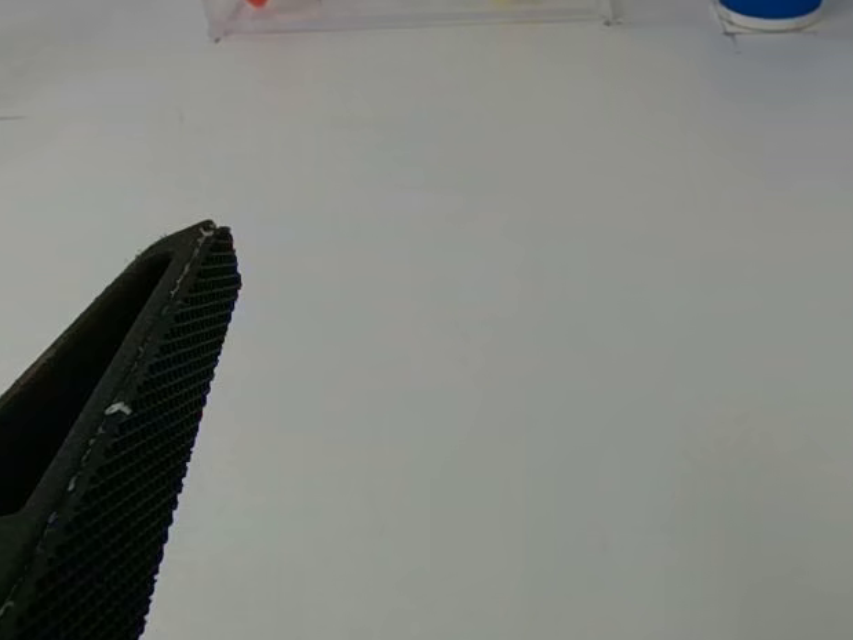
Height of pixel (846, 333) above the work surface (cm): 0.0
